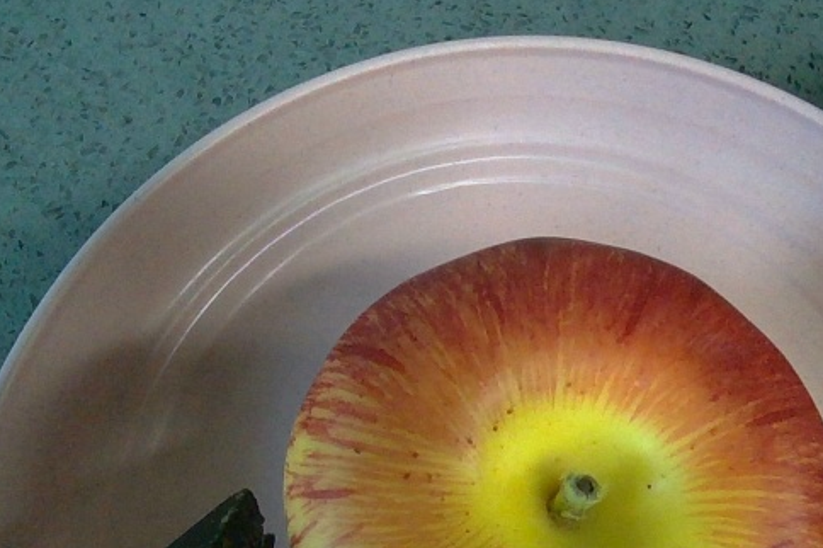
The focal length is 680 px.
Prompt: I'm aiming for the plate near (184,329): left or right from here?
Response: Left.

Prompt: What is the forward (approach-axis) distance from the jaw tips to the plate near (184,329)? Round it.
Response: 0.05 meters.

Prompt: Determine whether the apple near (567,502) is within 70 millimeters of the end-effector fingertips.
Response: Yes.

